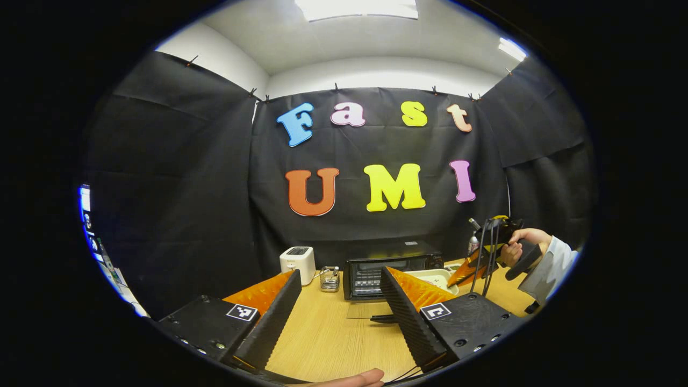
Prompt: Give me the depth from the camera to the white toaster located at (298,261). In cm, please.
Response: 59.6 cm

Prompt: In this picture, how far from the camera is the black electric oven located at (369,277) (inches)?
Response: 23.5 in

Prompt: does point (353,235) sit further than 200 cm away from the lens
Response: no

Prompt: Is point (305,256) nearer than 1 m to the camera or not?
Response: yes

